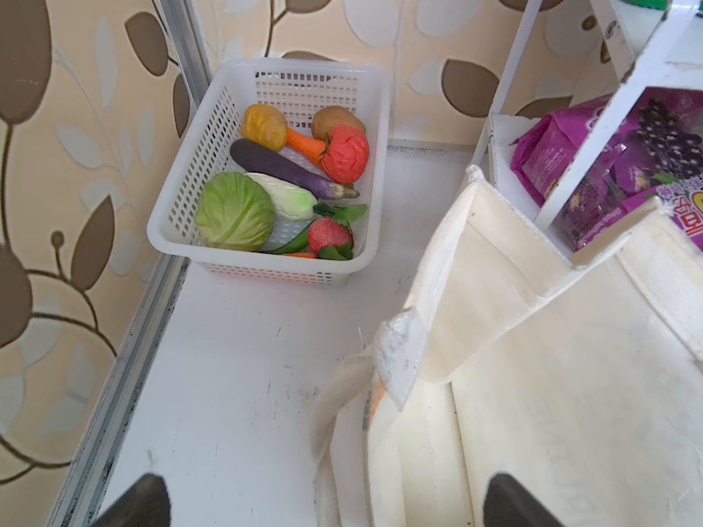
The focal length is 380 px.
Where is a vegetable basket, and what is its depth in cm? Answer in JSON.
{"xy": [301, 87], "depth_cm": 60.1}
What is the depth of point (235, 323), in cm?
48.3
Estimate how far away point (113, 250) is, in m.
0.479
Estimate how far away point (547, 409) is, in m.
0.311
